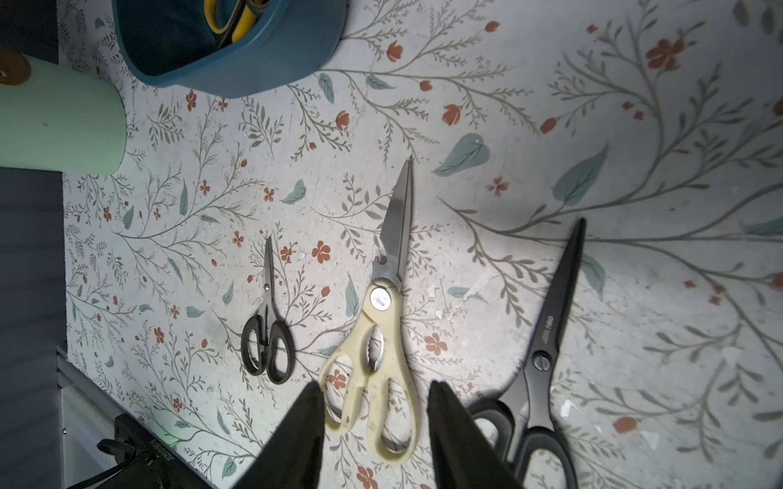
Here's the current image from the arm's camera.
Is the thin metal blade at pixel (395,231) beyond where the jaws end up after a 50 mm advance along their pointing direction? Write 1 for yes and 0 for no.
1
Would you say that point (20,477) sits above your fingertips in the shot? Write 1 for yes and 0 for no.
0.
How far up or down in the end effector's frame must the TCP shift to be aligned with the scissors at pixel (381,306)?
The gripper should go 33 mm down.
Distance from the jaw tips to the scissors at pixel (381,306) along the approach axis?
About 85 mm along the axis.
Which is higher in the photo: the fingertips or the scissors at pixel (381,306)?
In the photo, the scissors at pixel (381,306) appears higher than the fingertips.
